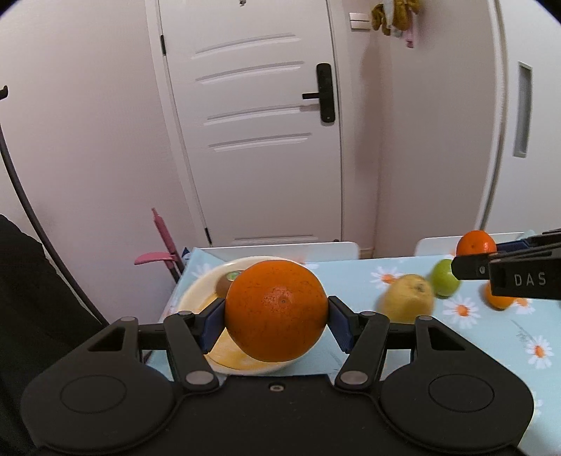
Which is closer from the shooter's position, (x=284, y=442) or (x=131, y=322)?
(x=284, y=442)

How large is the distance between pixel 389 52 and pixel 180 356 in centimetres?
109.1

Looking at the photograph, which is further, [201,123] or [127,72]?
[201,123]

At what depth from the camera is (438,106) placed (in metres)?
0.50

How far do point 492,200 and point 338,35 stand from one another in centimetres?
91.9

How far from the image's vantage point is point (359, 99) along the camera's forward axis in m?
0.99

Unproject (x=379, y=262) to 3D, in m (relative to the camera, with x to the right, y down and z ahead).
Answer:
(0.166, 0.033, 0.404)

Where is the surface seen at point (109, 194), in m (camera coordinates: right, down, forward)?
(-0.578, -0.165, 0.754)

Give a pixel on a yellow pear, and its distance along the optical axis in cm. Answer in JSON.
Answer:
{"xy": [407, 298], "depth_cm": 27.4}

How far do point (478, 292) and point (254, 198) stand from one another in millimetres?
1147

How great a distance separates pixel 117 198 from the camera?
0.80 meters

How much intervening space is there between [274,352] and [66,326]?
51.8cm

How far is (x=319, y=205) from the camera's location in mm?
1323

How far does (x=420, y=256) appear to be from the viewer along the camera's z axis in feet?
1.31

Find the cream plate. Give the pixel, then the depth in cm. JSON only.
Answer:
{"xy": [196, 298], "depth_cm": 36.2}

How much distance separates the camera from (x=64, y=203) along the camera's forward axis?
1.802 ft

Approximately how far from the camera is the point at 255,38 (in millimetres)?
868

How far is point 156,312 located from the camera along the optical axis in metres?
1.01

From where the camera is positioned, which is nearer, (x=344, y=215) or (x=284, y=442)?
(x=284, y=442)
